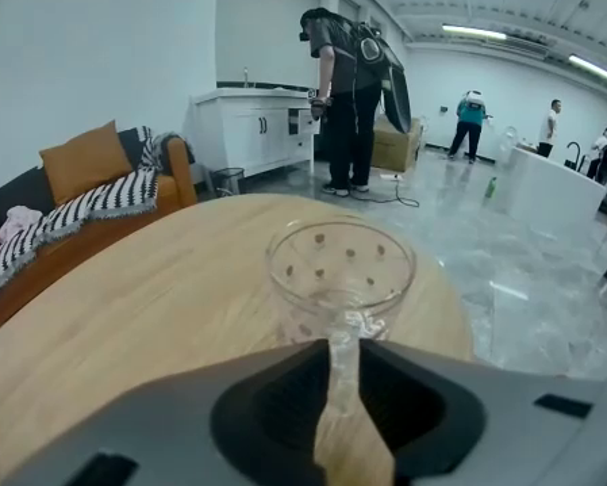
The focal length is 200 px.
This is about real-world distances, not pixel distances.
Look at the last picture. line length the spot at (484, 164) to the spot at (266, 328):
499.5 centimeters
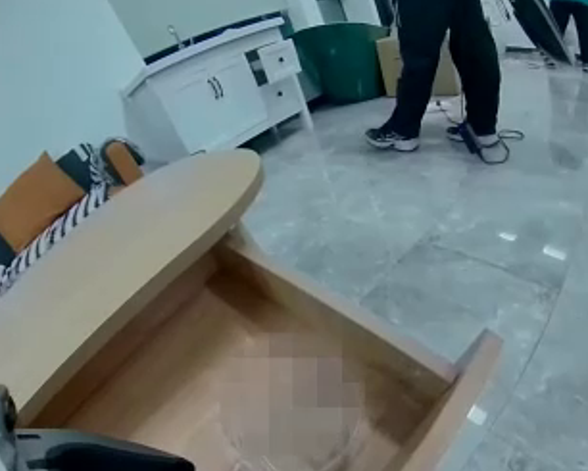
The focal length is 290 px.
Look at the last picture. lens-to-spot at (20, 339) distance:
23.9 centimeters
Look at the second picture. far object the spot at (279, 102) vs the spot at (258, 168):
the spot at (279, 102)
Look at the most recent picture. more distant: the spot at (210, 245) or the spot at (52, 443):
the spot at (210, 245)
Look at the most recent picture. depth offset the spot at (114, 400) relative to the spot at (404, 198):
-82.9 centimeters
